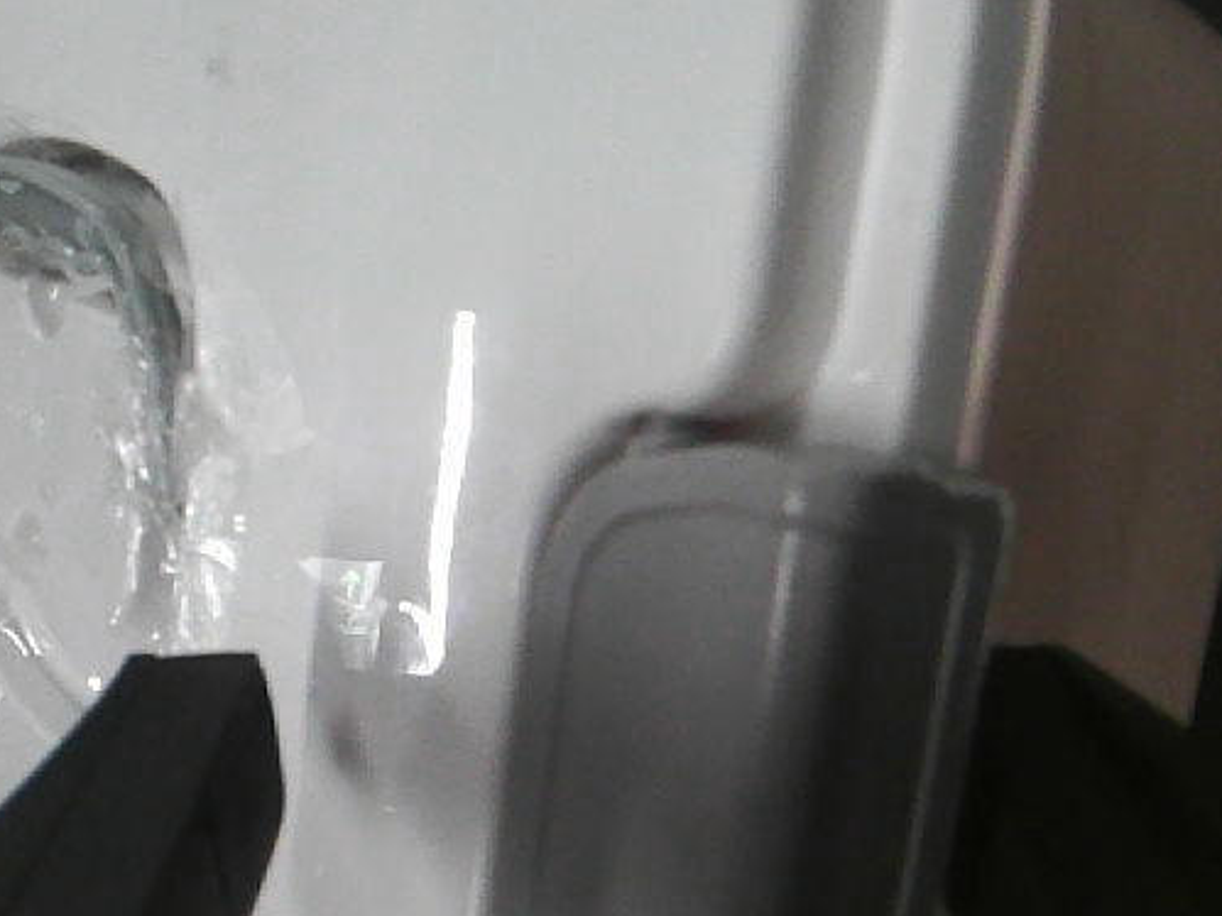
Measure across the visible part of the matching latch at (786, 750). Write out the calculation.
Real size ≈ 3.7 cm
Endpoints: (512, 710), (960, 776)
Size in the image = √((960 - 512)² + (776 - 710)²) = 453 px
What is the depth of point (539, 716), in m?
0.102
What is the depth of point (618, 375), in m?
0.096
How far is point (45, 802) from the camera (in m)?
0.087
